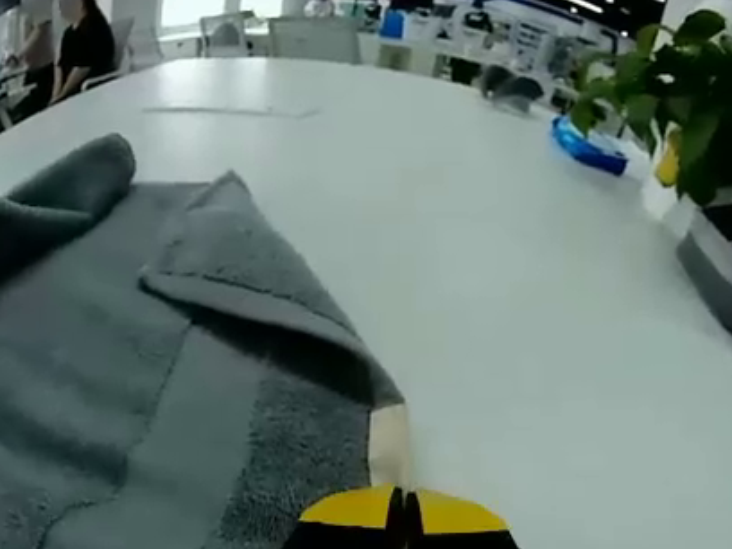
distance from camera to the towel at <79, 408> (centimeters)? No need to be exact.
Answer:
11 centimetres.
Could you estimate how far the surface at <465, 375> is from the camera (centimeters)? No need to be exact.
Answer:
16 centimetres.
For this image, determine the depth of the surface at <99, 339>. I need it in centimeters. No need to be exact.
Answer:
14 centimetres.
Quick one: the surface at <522, 415> nearer the lens than the surface at <433, 131>?
Answer:
Yep.
Taking 38 centimetres as the threshold, is the surface at <76, 209> beyond it from the camera?
Answer:
Nope.
Less than 5 centimetres from the camera: is that where the surface at <126, 449> is?
Answer:
Nope.
Please determine how far apart the towel at <79, 408> and the surface at <76, 209> are. I need it in centimeters. No need to be exact.
Answer:
16 centimetres.
